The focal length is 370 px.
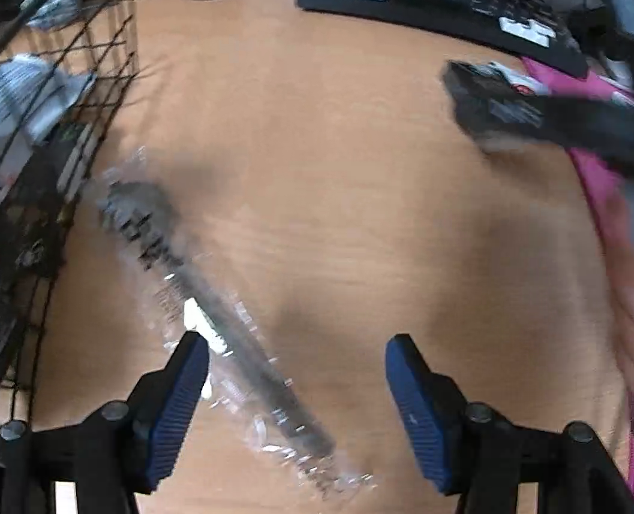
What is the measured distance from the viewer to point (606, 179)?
232 millimetres

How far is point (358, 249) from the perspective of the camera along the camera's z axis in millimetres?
180

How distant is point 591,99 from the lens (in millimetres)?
83

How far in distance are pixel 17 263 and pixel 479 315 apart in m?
0.217

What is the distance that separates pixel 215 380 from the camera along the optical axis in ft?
0.482

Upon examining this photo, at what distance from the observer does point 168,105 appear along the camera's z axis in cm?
20.1

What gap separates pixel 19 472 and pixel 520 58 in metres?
0.426

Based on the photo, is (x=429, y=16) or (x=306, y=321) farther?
(x=429, y=16)

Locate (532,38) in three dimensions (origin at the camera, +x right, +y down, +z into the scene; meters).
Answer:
(0.213, -0.207, 0.264)

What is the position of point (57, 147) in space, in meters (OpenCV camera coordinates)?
(-0.135, -0.057, 0.152)

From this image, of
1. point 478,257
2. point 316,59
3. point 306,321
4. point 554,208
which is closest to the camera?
point 306,321

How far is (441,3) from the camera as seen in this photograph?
257 millimetres

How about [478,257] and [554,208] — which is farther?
[554,208]

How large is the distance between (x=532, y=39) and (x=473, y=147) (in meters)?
0.177

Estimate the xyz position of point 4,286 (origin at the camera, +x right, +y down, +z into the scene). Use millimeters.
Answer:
(-125, 13, 108)

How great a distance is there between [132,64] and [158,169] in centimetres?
10.5

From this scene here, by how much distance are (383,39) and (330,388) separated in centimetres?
25.7

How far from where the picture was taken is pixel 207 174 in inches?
7.28

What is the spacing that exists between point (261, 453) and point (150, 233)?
0.107 m

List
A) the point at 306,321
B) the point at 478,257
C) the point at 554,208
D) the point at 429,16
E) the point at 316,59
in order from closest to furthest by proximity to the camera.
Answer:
1. the point at 306,321
2. the point at 478,257
3. the point at 554,208
4. the point at 316,59
5. the point at 429,16

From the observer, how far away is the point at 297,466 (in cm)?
13.8

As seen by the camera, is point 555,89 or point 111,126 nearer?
point 111,126

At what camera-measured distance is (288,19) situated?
251mm
